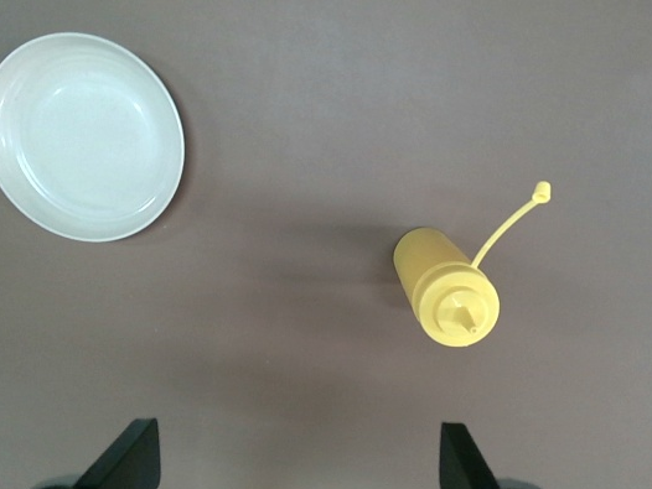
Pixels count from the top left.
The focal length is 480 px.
<question>Report fingertip-to-white plate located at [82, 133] range.</question>
<answer>About 447 mm.</answer>
<question>How long is a straight line from the fingertips to the yellow bottle?</question>
<answer>About 222 mm.</answer>
